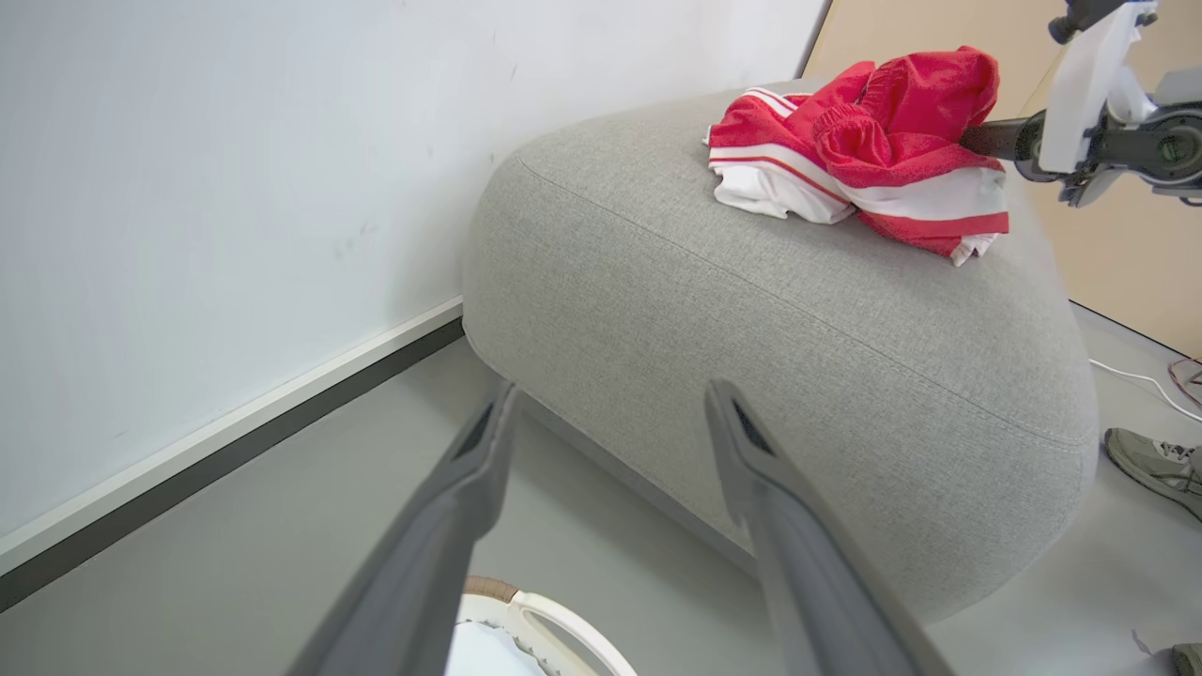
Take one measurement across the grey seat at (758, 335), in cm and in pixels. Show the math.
True size ≈ 53.0 cm
Edges: (470, 230), (1097, 459)
Size in the image = √((1097 - 470)² + (459 - 230)²) = 668 px
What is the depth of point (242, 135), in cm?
34.2
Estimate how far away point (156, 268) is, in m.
0.339
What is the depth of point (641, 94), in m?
0.764
